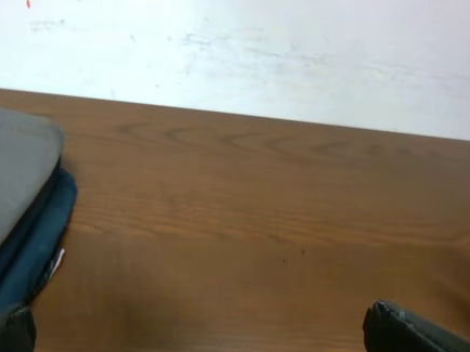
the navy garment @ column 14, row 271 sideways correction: left by 7.4 inches
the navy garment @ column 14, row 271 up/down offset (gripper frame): down by 6.0 inches
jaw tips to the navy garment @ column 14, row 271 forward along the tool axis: 8.4 inches
